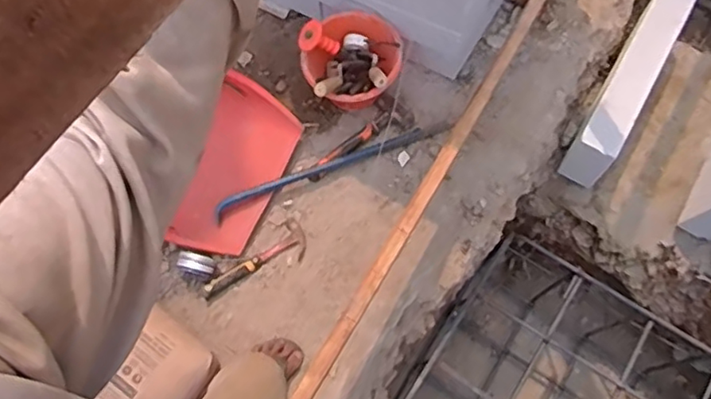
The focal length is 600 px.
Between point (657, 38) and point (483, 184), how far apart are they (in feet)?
2.058

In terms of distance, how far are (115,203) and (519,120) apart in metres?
1.415

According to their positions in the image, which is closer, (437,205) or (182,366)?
(182,366)

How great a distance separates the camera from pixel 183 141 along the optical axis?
37.4 cm

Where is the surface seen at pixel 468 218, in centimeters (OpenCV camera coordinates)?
(28.8, 5.0, 154.4)

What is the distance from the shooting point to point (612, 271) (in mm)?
1883

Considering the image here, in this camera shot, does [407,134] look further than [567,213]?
No

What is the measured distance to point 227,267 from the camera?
4.814ft

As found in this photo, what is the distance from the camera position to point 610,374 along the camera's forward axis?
2.140 meters

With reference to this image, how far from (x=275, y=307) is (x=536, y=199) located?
86.3cm

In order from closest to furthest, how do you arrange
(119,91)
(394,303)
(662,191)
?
(119,91)
(394,303)
(662,191)

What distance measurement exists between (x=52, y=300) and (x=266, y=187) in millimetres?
1238

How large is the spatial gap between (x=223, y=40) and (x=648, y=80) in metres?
1.518

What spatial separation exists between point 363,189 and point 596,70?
833 mm

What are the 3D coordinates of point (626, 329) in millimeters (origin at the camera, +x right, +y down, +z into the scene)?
(929, 446, 2072)

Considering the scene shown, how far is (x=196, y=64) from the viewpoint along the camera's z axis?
13.94 inches

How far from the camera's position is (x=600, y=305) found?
2226 mm

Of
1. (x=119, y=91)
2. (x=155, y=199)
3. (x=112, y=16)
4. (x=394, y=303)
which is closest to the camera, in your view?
(x=112, y=16)

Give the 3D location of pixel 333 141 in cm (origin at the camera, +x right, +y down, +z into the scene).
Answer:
(-5.8, -15.4, 160.8)

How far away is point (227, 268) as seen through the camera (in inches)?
57.75

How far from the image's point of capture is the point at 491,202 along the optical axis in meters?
1.582

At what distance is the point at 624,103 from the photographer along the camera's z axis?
5.145 feet

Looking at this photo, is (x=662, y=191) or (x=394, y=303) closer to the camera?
(x=394, y=303)
